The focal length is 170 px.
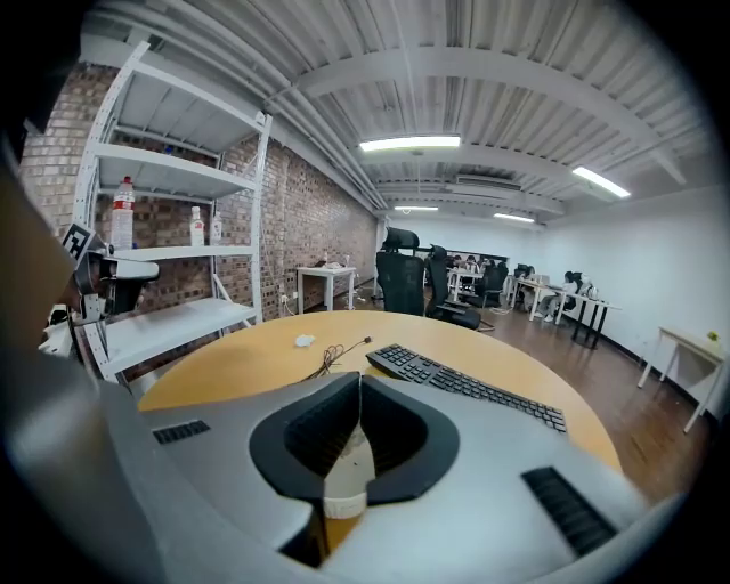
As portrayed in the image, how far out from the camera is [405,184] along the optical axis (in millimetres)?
3697

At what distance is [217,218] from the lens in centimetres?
82.2

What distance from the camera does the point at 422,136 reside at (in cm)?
141.9

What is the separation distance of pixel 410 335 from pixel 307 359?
33.3 centimetres

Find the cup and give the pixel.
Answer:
[346,470]

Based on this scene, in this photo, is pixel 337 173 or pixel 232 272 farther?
pixel 337 173

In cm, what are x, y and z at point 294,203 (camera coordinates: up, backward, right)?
(114.7, -204.2, -88.7)

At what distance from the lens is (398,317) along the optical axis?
0.711 meters

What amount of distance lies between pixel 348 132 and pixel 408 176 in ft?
6.101

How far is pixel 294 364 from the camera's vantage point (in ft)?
1.240

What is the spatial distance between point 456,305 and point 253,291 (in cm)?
164.0

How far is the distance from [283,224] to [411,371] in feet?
7.128

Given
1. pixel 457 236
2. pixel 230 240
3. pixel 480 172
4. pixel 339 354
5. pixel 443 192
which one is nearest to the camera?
pixel 339 354

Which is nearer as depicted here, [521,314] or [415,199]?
[521,314]

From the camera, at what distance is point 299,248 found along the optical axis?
7.534ft

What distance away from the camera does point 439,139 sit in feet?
4.575

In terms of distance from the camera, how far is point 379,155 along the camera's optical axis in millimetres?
2455

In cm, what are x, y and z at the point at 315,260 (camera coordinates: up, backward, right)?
(48.8, -270.0, -75.9)
